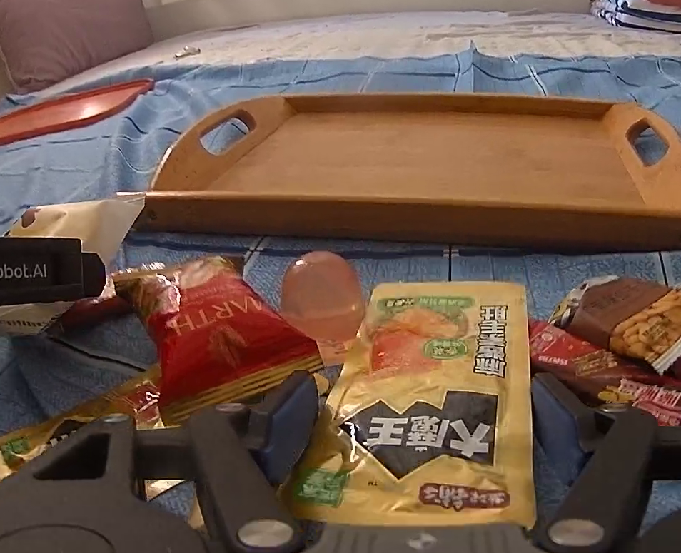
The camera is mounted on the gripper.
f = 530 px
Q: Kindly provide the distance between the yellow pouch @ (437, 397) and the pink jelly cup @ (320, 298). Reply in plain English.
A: The distance of the yellow pouch @ (437, 397) from the pink jelly cup @ (320, 298) is about 8.8 cm.
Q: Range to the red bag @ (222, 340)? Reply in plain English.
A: The depth at the red bag @ (222, 340) is 18.2 cm.
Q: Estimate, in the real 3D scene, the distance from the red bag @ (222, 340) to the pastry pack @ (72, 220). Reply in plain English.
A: Measured in 3D, the distance from the red bag @ (222, 340) to the pastry pack @ (72, 220) is 10.2 cm.
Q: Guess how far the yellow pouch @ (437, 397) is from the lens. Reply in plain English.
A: The yellow pouch @ (437, 397) sits 13.5 cm from the camera.
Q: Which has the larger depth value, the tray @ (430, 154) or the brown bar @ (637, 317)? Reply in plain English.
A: Given the tray @ (430, 154) and the brown bar @ (637, 317), the farther one from the lens is the tray.
